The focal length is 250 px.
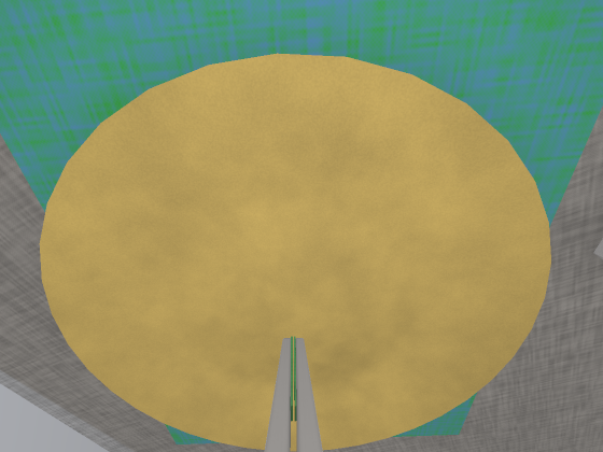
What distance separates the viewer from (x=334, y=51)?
105mm

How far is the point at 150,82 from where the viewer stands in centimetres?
10.7

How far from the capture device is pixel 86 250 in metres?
0.120

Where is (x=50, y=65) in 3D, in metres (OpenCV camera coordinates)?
(-0.103, -0.065, 0.103)

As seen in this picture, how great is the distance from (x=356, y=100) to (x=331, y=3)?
3.8cm

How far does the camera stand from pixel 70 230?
113 mm

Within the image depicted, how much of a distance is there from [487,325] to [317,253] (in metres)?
0.110

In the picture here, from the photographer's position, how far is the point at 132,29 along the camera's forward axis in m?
0.100

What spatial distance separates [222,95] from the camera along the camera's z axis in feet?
0.304

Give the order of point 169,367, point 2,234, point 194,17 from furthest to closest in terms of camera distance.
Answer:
point 169,367 > point 2,234 > point 194,17

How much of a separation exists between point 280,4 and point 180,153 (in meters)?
0.068

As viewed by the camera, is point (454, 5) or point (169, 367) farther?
point (169, 367)

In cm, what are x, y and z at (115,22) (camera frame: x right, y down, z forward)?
(-7.1, -7.8, 9.9)

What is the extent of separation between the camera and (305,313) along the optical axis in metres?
0.158

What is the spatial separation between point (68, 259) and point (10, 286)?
0.076 meters

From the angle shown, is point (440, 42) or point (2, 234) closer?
point (440, 42)

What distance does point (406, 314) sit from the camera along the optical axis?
0.160m
